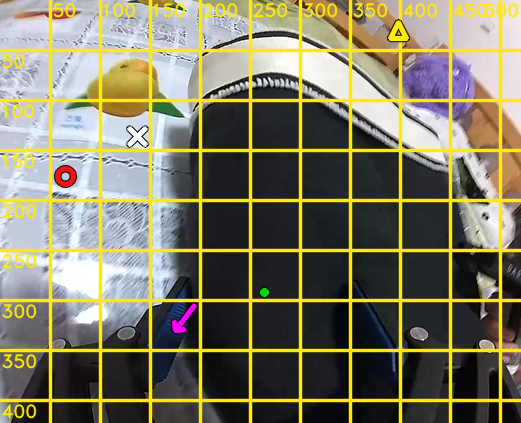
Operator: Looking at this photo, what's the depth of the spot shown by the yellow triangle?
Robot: 84.4 cm
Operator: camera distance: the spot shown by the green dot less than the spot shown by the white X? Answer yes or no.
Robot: yes
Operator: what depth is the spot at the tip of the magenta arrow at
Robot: 8.4 cm
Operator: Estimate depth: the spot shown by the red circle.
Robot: 10.1 cm
